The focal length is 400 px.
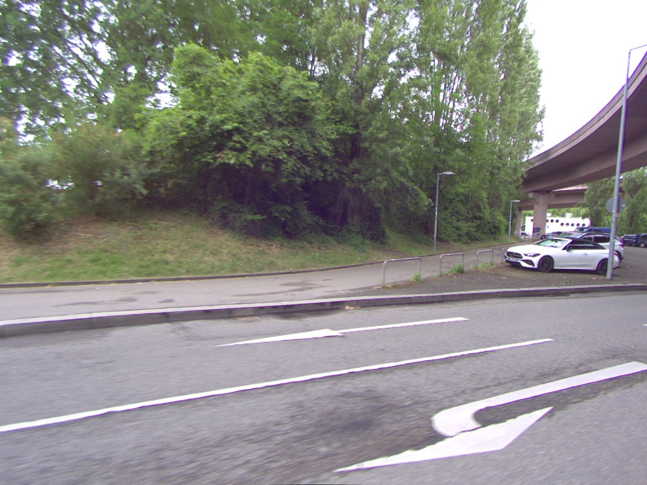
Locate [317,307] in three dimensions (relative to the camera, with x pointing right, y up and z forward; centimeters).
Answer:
(-13, -129, 817)

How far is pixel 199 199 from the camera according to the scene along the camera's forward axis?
13.4 meters

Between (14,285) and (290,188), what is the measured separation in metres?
8.89

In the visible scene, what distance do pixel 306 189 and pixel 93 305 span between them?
1111 cm

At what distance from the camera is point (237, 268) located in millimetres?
11002

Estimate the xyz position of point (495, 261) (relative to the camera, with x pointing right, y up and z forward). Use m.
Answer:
(7.47, -0.80, 17.41)

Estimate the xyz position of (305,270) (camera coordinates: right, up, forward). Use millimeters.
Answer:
(-527, -800, 11713)

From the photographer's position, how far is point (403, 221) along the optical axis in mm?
27716

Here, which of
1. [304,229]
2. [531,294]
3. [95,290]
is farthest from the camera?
[304,229]

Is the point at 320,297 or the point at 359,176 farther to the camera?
the point at 359,176

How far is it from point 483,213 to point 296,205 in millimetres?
22817

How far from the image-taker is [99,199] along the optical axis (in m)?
11.3

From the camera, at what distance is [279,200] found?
1506cm

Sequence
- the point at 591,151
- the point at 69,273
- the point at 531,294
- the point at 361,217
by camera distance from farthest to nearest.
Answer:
the point at 591,151, the point at 361,217, the point at 531,294, the point at 69,273

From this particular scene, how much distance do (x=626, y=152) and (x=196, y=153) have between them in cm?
4618

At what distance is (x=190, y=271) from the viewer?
32.4 feet

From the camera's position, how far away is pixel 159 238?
36.1 feet

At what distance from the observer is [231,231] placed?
1292 centimetres

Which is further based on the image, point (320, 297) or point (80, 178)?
point (80, 178)

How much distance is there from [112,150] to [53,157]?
131 centimetres

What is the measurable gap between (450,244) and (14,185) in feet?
76.0

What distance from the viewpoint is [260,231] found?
46.1ft

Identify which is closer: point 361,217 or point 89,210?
point 89,210
